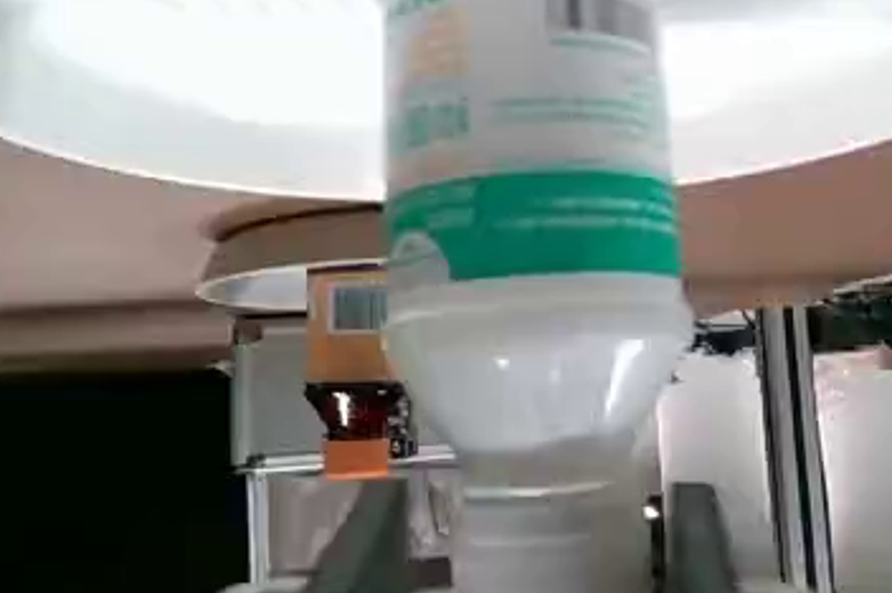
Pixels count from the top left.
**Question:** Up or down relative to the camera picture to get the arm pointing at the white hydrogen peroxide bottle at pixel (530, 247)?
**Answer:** Up.

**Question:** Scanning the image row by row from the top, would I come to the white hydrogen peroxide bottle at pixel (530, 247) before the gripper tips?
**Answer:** Yes.

